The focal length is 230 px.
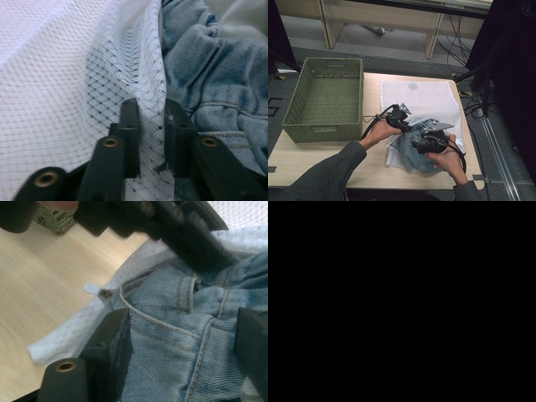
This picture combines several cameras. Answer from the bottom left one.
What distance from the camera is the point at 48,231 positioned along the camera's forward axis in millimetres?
289

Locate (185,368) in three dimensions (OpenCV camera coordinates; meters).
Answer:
(0.025, 0.032, 0.105)

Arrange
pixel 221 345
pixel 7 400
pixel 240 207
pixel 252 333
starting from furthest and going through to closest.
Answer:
pixel 240 207 → pixel 7 400 → pixel 221 345 → pixel 252 333

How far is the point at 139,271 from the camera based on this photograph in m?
0.17

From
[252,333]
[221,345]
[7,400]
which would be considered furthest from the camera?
[7,400]

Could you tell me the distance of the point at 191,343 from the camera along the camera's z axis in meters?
0.11

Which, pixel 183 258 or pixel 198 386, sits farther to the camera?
pixel 183 258

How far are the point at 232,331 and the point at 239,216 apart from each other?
188 mm

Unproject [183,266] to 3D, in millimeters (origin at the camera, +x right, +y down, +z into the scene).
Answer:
(33, -23, 148)

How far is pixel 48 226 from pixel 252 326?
270 mm

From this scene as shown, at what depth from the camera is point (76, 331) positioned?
0.669 feet

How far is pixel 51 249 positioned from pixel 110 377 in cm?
23.5

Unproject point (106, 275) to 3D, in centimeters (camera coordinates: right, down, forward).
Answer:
(-2.7, -2.7, 24.3)

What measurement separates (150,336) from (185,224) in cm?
6.6

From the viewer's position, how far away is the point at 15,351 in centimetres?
21.8

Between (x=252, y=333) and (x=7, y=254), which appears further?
(x=7, y=254)

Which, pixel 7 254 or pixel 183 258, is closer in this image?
pixel 183 258

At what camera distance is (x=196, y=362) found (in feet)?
0.34

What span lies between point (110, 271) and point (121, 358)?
0.17 m

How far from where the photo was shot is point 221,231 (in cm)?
14.3

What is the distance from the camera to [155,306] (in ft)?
0.46

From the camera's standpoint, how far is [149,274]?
16.5cm
